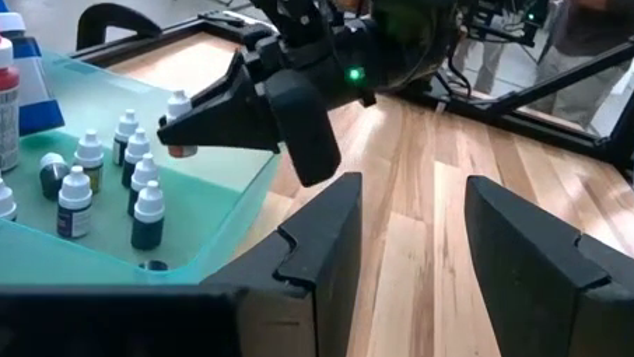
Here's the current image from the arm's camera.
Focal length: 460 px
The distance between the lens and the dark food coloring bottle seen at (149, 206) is 29.9 cm.
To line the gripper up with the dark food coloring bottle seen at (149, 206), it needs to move 16.5 cm left.
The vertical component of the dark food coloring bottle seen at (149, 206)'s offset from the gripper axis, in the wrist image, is 10.0 cm down.
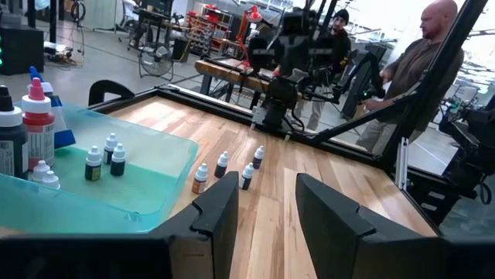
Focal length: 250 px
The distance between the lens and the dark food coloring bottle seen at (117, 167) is 35.9 cm.
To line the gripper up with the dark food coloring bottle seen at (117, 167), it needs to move 20.1 cm left.
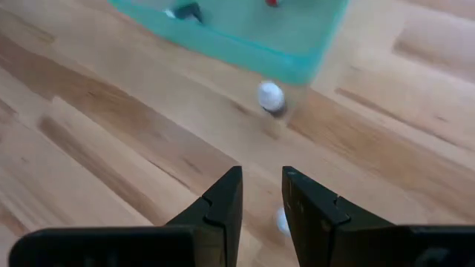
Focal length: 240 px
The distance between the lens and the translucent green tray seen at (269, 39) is 21.9 cm.
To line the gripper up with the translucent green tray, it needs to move 1.5 cm right.
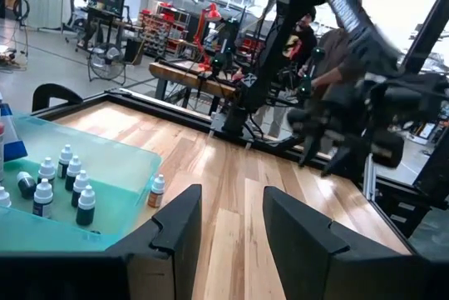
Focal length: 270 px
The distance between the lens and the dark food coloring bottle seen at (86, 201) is 30.4 cm.
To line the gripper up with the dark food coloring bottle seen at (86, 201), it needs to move 15.4 cm left.
